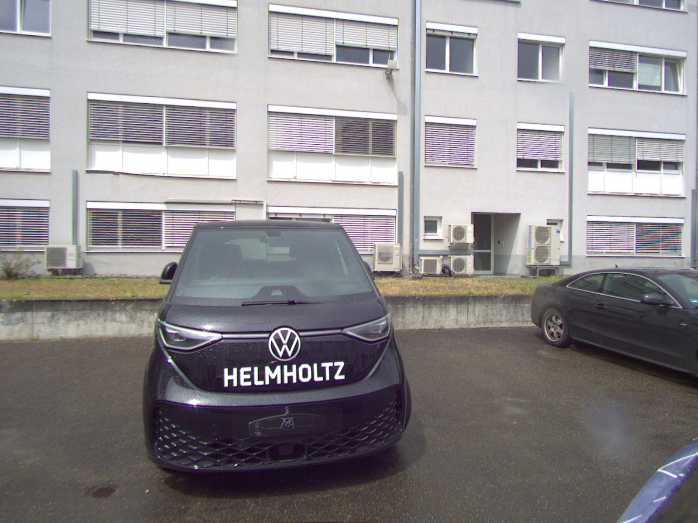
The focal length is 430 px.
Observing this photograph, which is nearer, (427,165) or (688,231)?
(427,165)

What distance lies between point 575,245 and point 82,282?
15754 millimetres

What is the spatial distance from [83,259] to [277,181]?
20.0ft

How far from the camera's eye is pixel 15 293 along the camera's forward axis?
7891 millimetres

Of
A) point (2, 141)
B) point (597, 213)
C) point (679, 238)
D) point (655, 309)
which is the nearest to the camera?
point (655, 309)

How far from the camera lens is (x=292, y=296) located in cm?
314

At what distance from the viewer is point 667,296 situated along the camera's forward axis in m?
5.82

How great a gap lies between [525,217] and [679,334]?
10523 millimetres

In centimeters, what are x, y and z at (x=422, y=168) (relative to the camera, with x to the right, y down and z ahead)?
(243, -301, 1458)

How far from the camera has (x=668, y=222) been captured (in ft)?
56.5

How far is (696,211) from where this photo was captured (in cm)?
1720

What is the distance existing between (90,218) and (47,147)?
230 centimetres

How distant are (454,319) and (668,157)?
533 inches

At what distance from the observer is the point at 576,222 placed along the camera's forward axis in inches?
630

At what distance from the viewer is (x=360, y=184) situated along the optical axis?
1406 centimetres

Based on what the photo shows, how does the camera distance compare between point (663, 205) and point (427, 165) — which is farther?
point (663, 205)

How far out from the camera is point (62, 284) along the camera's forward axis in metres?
9.82

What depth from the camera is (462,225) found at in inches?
571

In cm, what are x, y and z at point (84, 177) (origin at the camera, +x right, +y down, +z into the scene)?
(-771, -235, 1215)

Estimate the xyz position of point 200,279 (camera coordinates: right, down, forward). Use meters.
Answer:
(-1.60, 0.19, 4.56)

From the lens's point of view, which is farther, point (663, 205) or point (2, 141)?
point (663, 205)

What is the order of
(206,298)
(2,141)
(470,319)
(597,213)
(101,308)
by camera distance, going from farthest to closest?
(597,213), (2,141), (470,319), (101,308), (206,298)

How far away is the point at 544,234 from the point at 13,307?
14709 mm
